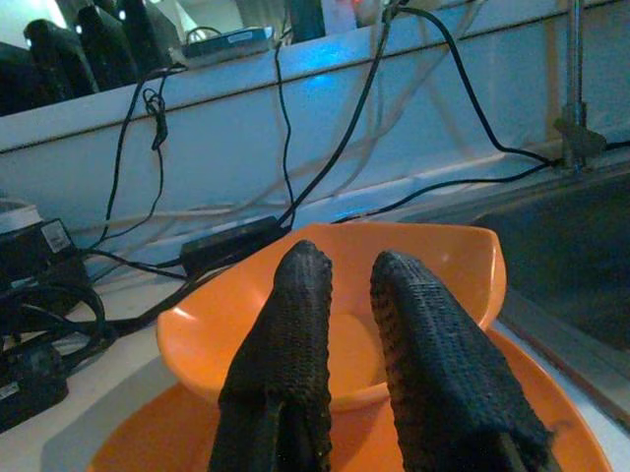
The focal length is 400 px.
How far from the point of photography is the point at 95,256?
1.741ft

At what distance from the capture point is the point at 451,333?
65 millimetres

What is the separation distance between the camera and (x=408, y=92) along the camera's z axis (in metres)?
0.523

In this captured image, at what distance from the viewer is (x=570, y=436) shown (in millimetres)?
165

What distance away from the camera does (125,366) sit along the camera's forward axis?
33.7 cm

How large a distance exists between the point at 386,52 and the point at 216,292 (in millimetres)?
373

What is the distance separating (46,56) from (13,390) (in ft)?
1.435

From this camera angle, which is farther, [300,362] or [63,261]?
[63,261]

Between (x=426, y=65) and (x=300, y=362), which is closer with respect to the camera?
(x=300, y=362)

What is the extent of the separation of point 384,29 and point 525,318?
0.364 metres

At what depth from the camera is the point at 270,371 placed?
61 millimetres

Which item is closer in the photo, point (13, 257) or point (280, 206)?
point (13, 257)

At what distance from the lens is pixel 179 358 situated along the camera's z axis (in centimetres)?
21.9

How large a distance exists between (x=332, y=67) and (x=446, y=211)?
22.9cm

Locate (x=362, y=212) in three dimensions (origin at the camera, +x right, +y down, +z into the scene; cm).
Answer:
(6.0, -3.4, 54.9)

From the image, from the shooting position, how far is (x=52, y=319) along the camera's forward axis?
15.15 inches

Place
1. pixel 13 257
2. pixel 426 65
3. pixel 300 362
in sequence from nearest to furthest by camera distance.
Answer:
pixel 300 362 < pixel 13 257 < pixel 426 65

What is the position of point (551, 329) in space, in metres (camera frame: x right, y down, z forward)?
(0.148, 0.059, 0.252)

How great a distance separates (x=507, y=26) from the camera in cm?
49.7

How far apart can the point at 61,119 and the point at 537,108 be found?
62.4 centimetres

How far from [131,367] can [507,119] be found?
21.58 inches

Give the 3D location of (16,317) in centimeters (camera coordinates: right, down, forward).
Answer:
(-31.1, 8.1, 40.5)

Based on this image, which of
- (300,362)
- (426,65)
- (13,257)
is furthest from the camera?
(426,65)
